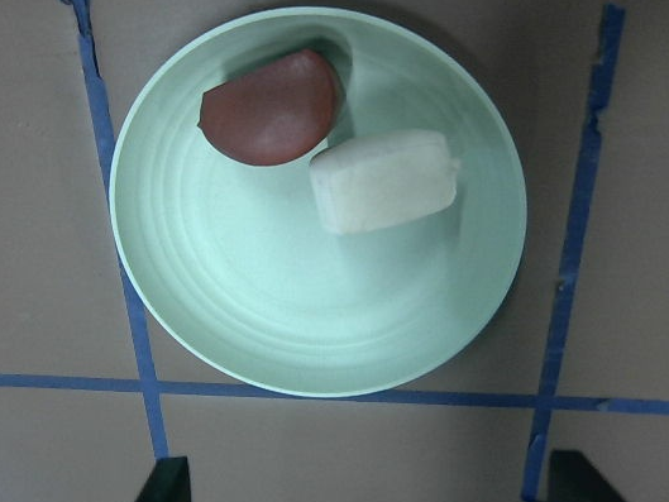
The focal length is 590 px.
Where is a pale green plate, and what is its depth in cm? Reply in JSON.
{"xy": [297, 309], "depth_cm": 32.6}
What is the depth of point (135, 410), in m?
0.378
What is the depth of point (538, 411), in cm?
35.0
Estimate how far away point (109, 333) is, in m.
0.352
